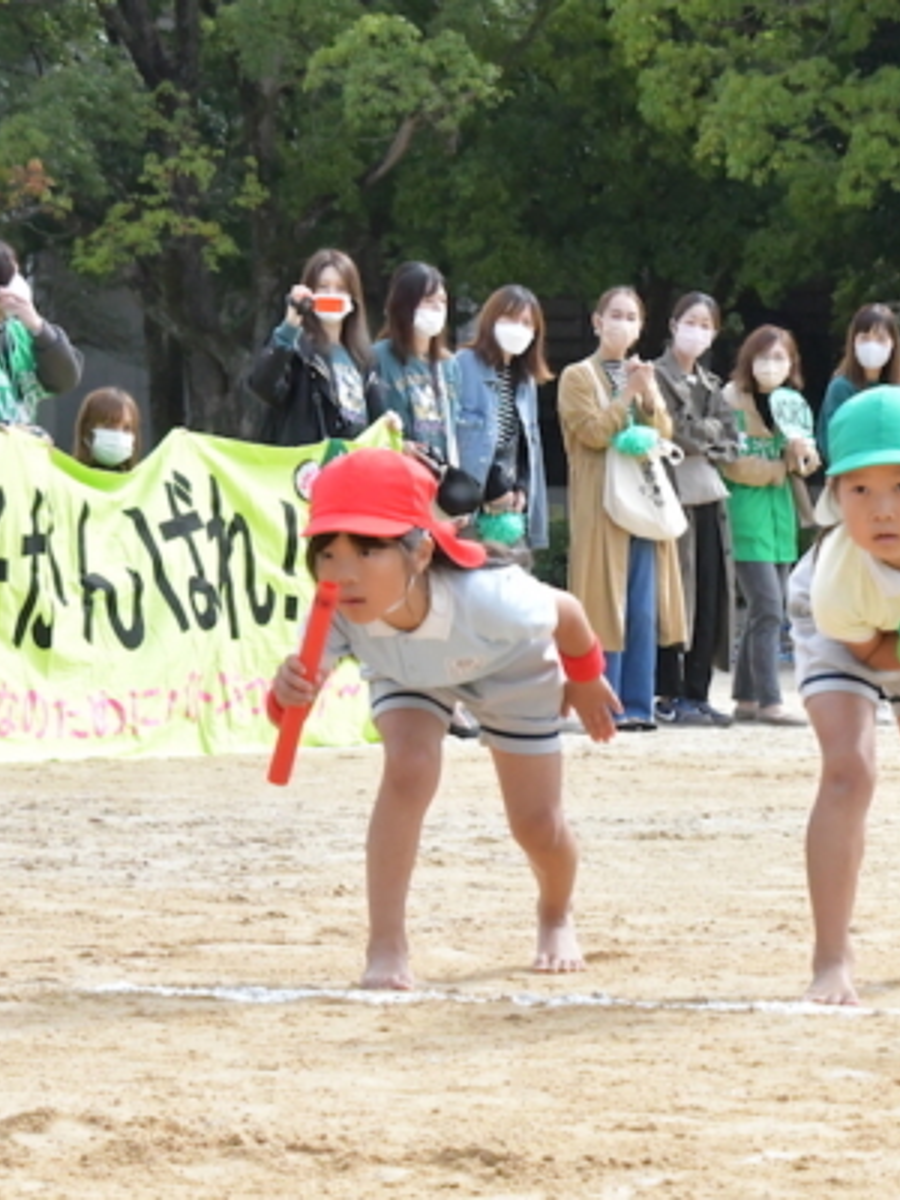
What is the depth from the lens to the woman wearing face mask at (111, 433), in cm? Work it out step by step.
Edge pixels: (107, 386), (107, 470)
Real size parallel to the image plane ≈ 38.5 cm
Apparent size = 470 − 386 = 84 px
Focal length ≈ 2940 px
Distance from the camera = focal length × real size / apparent size = 2940 × 38.5 / 84 = 1347.5 cm
